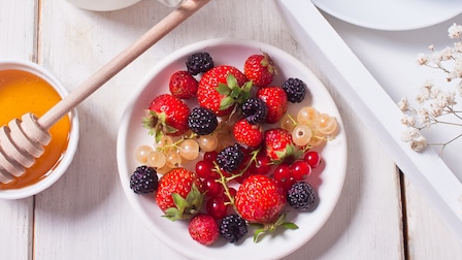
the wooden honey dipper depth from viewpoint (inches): 25.5
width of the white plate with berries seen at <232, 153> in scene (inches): 4.9
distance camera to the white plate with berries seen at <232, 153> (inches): 26.1
